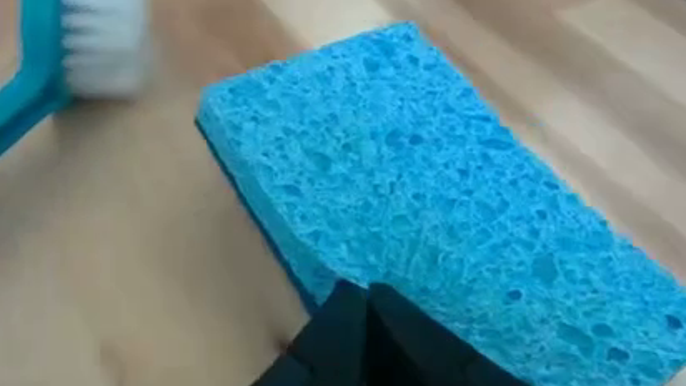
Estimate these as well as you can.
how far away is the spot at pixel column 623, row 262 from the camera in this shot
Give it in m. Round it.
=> Maybe 0.11 m.
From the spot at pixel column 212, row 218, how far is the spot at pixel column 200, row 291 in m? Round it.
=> It comes to 0.02 m.
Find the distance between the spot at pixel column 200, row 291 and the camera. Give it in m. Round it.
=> Roughly 0.12 m.
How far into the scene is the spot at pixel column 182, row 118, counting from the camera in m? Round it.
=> It's 0.15 m away.
